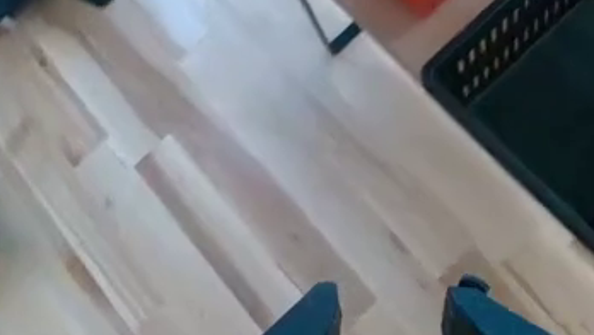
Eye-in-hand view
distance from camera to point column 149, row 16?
Roughly 54.0 centimeters from the viewpoint.

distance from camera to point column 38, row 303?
Roughly 49.5 centimeters from the viewpoint.

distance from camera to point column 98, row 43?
Roughly 54.6 centimeters from the viewpoint.

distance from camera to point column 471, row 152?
Roughly 43.6 centimeters from the viewpoint.

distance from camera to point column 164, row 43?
Roughly 52.9 centimeters from the viewpoint.

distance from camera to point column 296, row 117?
Roughly 48.0 centimeters from the viewpoint.

